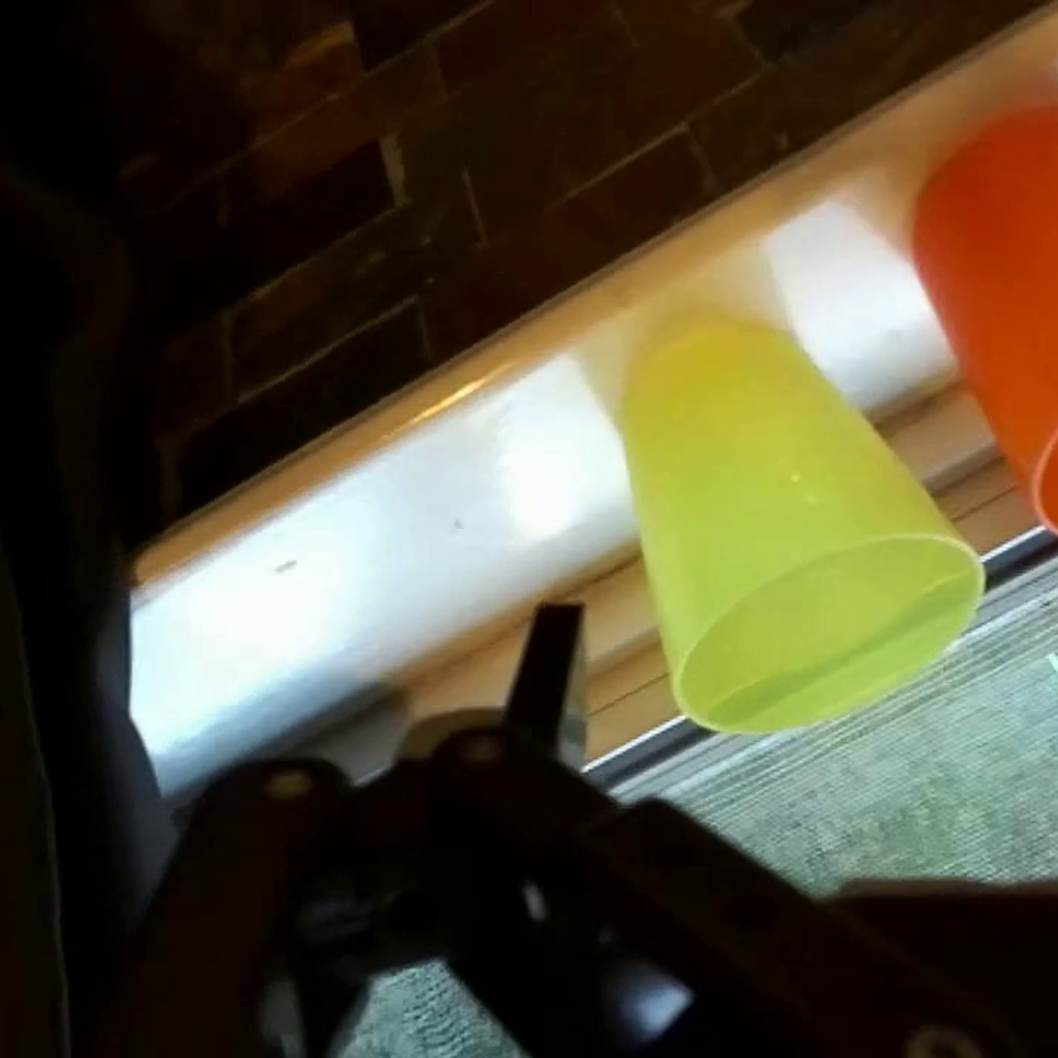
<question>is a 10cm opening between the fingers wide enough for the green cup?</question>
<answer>Yep</answer>
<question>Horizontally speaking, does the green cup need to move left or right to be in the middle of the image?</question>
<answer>Left</answer>
